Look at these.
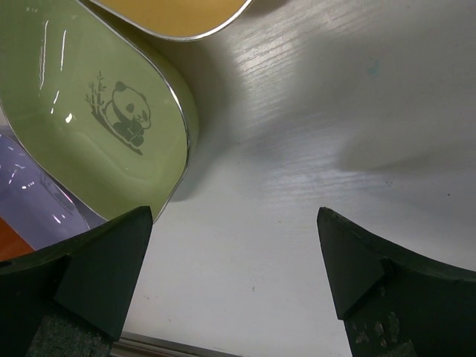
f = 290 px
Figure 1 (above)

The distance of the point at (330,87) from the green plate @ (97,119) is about 17.6 centimeters.
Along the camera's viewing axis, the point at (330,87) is 14.4 centimeters out.
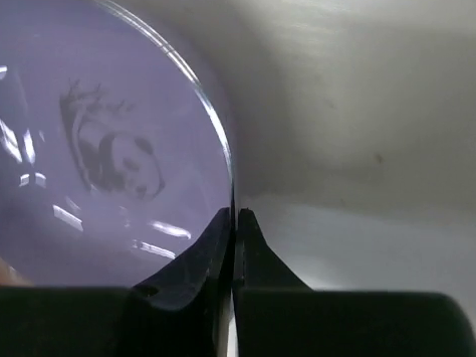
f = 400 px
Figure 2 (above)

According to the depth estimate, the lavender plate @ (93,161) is 16.9 centimeters from the camera.
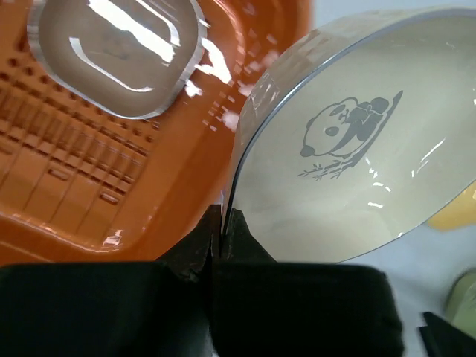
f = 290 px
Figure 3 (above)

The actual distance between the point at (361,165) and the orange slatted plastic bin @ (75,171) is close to 32.0 centimeters.
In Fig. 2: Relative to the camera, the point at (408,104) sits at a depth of 10.9 centimeters.
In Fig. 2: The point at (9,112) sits 17.3 centimeters from the camera.
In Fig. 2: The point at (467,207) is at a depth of 11.9 centimeters.
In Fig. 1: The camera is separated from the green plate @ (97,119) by 22.4 centimeters.
